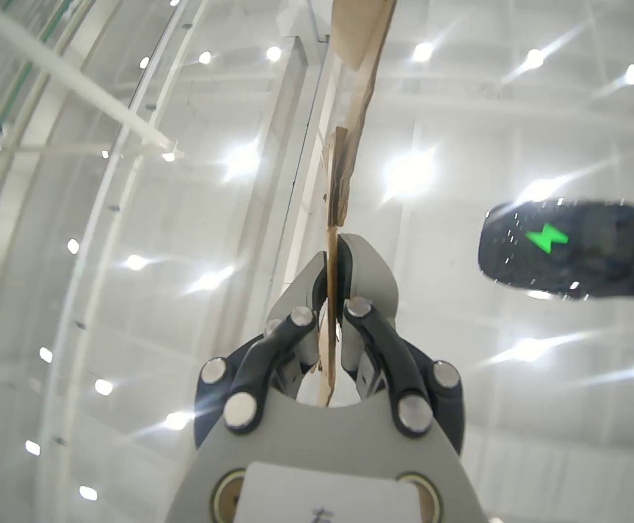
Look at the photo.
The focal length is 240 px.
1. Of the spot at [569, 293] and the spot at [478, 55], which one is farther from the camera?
the spot at [478, 55]
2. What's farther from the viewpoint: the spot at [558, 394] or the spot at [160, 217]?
the spot at [160, 217]
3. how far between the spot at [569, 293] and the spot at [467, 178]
3.34 m
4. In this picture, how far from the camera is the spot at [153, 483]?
2.86 m
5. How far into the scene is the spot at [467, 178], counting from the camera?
3.14 m
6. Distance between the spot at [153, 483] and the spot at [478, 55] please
7.33 m
